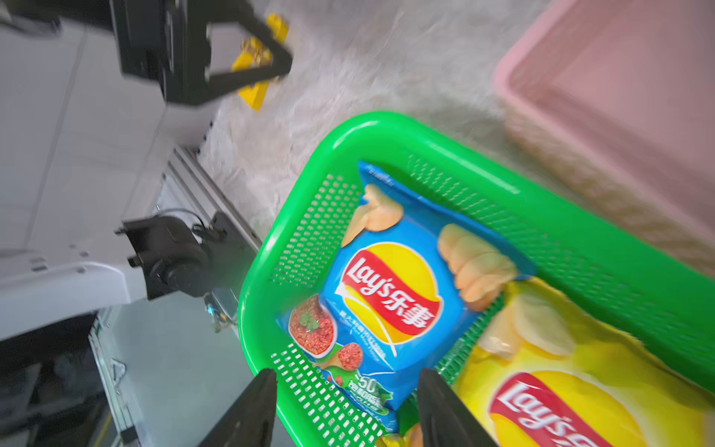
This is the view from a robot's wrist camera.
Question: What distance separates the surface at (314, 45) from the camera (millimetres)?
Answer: 384 millimetres.

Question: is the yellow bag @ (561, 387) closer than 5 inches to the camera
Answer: No.

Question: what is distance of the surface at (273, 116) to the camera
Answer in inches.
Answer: 16.3 inches.

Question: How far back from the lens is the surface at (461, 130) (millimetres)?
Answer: 268 millimetres.

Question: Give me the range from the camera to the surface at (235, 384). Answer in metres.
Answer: 0.400 metres.

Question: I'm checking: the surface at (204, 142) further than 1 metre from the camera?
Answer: No.

